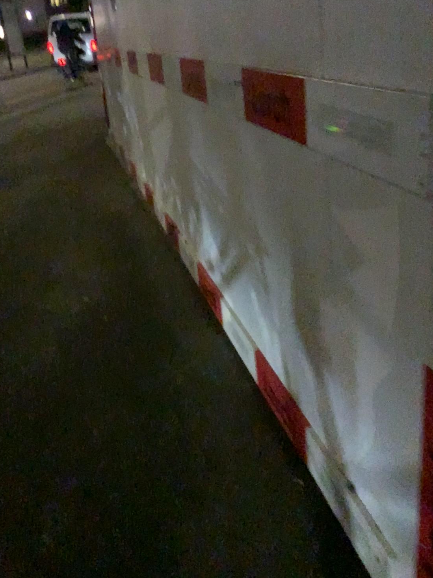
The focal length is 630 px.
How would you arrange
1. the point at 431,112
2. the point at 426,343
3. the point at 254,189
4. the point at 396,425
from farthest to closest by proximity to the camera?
1. the point at 254,189
2. the point at 396,425
3. the point at 426,343
4. the point at 431,112

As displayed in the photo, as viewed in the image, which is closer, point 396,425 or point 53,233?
point 396,425

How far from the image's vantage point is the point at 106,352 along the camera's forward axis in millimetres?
2707

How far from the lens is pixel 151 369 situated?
2.53 meters

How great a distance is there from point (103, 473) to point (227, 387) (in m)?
0.58

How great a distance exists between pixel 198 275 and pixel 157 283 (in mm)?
362

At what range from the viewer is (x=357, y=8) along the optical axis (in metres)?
1.08

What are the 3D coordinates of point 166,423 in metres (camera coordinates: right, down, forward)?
(-0.18, 0.46, 2.20)

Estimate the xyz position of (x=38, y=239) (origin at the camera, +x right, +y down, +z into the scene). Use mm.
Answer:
(-1234, -342, 4353)

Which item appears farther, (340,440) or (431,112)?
(340,440)

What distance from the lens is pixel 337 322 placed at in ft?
4.91

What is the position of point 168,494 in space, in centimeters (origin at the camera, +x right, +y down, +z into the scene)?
(-14, 60, 188)

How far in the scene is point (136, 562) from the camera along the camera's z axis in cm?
166

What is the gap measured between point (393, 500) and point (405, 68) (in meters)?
0.86

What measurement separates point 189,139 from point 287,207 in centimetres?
128

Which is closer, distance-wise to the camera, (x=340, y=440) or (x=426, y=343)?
(x=426, y=343)

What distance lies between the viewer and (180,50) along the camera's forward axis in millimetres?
2664

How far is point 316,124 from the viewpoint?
1330 millimetres

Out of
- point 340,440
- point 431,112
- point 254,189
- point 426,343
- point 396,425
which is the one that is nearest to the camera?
point 431,112

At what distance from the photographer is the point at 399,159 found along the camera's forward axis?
39.7 inches

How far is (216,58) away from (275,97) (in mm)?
611

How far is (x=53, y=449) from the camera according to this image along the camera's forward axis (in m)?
2.12

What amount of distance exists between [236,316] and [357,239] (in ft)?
4.05
